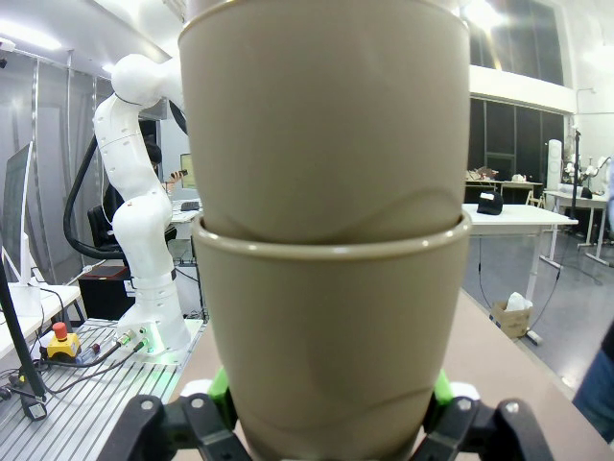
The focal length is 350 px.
| camera-nearest of pixel column 572, row 87 and pixel column 507, row 295 | Pixel column 507, row 295 |
| distant one of pixel column 188, row 290, pixel column 38, row 410 | Pixel column 188, row 290 |
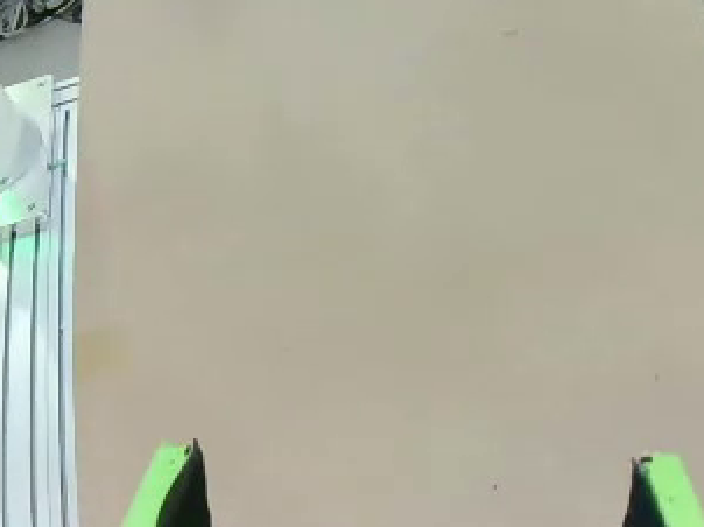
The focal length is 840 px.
| camera-nearest of pixel column 632, row 45 and pixel column 283, row 518 | Pixel column 283, row 518 |
| distant one of pixel column 383, row 225, pixel column 61, row 257 | Pixel column 61, row 257 |
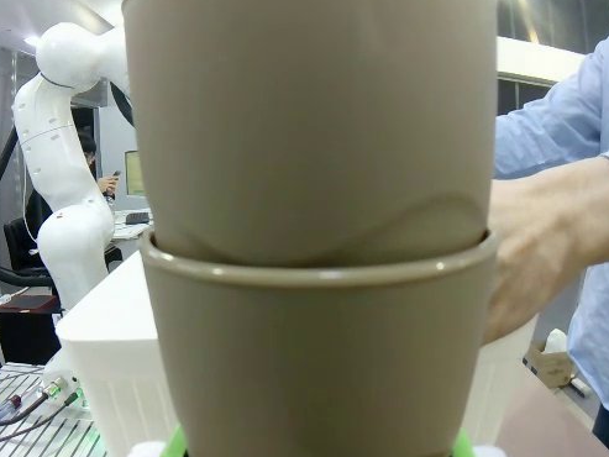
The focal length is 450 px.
| camera-nearest of pixel column 325, row 183 and pixel column 544, row 11 | Pixel column 325, row 183 |
| distant one of pixel column 305, row 430, pixel column 554, row 25 | Pixel column 554, row 25 |
